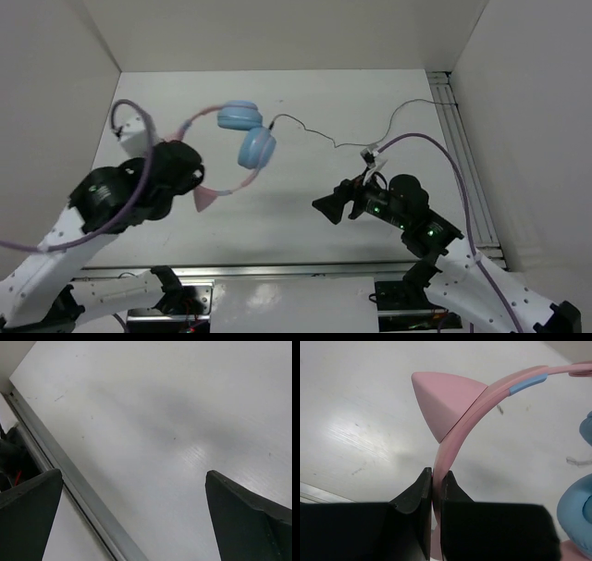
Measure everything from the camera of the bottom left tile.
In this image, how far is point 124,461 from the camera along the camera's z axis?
1.287ft

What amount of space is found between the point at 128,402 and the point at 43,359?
0.35m

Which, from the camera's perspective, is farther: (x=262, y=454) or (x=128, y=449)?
(x=128, y=449)

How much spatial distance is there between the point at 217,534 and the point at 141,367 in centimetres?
37.4

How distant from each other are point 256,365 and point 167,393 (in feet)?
0.44

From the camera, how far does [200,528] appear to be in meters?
0.30

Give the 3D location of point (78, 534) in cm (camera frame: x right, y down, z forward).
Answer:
(-10.4, 12.7, 38.5)

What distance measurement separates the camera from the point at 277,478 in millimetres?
279

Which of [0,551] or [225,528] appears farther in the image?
[225,528]

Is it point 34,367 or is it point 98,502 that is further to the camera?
point 34,367

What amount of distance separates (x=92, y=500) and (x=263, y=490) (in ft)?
0.81

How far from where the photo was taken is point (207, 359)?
1.246 feet

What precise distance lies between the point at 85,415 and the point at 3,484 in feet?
0.80

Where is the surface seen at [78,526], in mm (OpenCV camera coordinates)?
(-104, 116, 389)

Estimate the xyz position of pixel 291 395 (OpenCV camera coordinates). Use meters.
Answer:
(0.175, -0.066, 0.300)

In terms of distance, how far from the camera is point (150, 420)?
395mm

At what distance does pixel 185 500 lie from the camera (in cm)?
32.3

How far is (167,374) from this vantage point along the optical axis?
0.41 m

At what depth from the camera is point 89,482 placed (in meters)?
0.41

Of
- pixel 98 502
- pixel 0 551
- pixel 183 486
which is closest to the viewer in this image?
pixel 0 551

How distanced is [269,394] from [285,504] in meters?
0.14

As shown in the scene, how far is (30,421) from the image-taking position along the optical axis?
581 millimetres

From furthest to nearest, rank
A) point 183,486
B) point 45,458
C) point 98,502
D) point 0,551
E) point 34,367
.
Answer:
1. point 34,367
2. point 45,458
3. point 98,502
4. point 183,486
5. point 0,551
